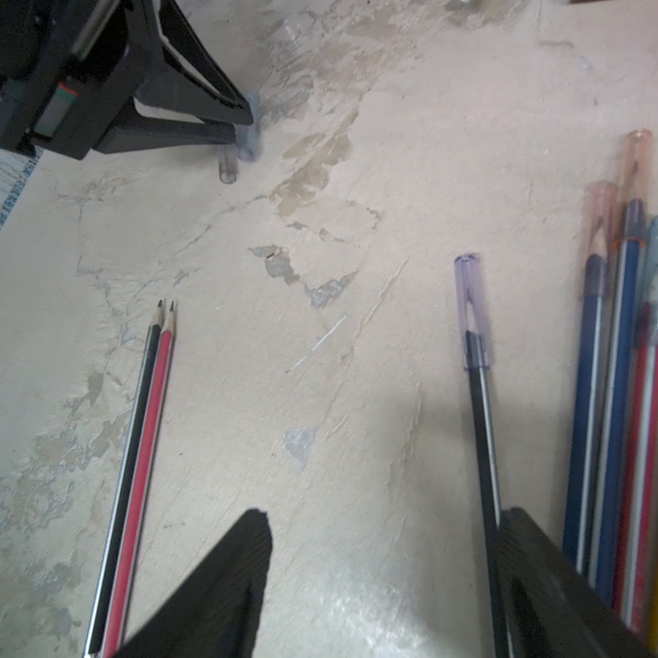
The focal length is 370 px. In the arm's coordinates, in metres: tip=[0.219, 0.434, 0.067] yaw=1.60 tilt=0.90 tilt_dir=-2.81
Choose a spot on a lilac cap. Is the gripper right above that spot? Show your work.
Lilac cap: pixel (468, 264)
Going straight down, the gripper lands at: (434, 520)
Error right in the image ≈ 0.022 m
Error up in the image ≈ 0.094 m
Image right, in the arm's axes = (cos(yaw), sin(yaw)) = (cos(1.60), sin(1.60)) = (-0.029, 1.000)
Image up, in the arm's axes = (-sin(yaw), cos(yaw)) = (-1.000, -0.029)
Move = error right · image right + error up · image up = 0.022 · (-0.029, 1.000) + 0.094 · (-1.000, -0.029) = (-0.095, 0.019) m
Goal = tip + move = (0.219, 0.434) + (-0.095, 0.019) = (0.124, 0.453) m
Distance to move = √((-0.095)² + 0.019²) = 0.097 m
Lined up (within 0.02 m)? 0.097 ≥ 0.02, so no
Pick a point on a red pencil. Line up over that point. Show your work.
Red pencil: pixel (139, 492)
Going straight down, the gripper lands at: (434, 520)
Error right in the image ≈ -0.154 m
Error up in the image ≈ 0.007 m
Image right, in the arm's axes = (cos(yaw), sin(yaw)) = (cos(1.60), sin(1.60)) = (-0.029, 1.000)
Image up, in the arm's axes = (-sin(yaw), cos(yaw)) = (-1.000, -0.029)
Move = error right · image right + error up · image up = -0.154 · (-0.029, 1.000) + 0.007 · (-1.000, -0.029) = (-0.003, -0.154) m
Goal = tip + move = (0.219, 0.434) + (-0.003, -0.154) = (0.216, 0.280) m
Distance to move = √((-0.003)² + (-0.154)²) = 0.154 m
Lined up to begin with (within 0.02 m)? 0.154 ≥ 0.02, so no
